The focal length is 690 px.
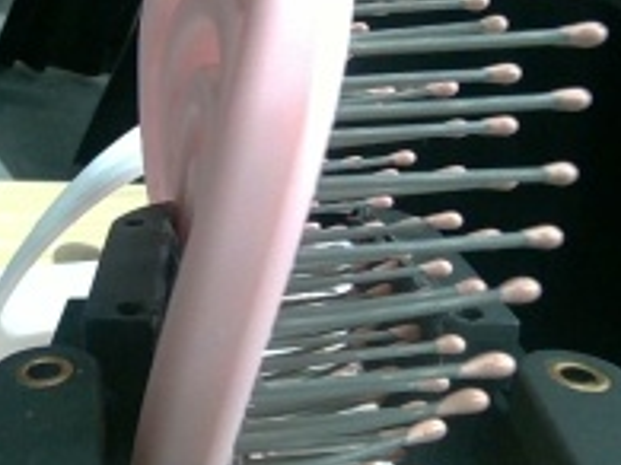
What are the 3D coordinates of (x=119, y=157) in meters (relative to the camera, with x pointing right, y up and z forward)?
(-0.031, 0.012, 0.109)

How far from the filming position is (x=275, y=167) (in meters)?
0.056

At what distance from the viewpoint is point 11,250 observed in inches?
13.09

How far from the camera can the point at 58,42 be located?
2.159 m

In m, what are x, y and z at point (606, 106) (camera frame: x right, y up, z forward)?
(0.476, 0.206, 1.206)

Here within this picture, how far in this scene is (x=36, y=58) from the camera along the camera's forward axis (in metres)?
2.145

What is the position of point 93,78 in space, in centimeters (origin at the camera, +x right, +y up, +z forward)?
(-77.3, 55.1, 237.4)

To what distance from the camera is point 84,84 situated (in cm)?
232.4

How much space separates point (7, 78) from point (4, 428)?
2.226 m

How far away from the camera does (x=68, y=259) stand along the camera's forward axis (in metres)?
0.349

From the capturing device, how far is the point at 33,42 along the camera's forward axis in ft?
6.886

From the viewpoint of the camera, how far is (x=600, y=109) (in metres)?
1.210

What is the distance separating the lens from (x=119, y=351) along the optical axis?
7.5 centimetres
